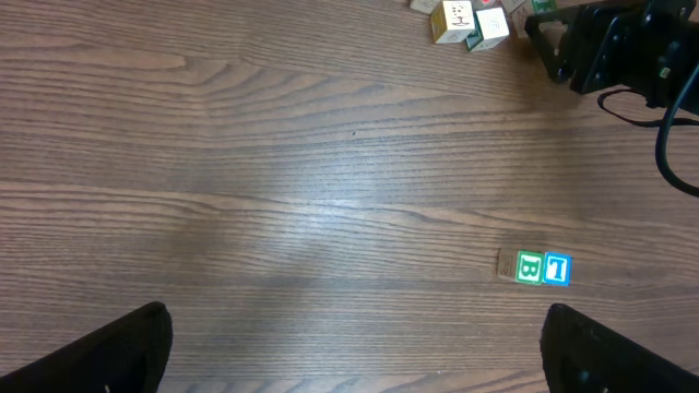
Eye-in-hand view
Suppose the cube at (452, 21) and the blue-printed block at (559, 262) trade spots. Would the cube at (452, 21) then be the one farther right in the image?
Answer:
yes
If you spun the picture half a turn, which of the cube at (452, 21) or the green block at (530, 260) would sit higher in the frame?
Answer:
the green block
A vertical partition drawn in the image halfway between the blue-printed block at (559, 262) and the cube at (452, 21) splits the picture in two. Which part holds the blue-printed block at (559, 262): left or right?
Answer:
right
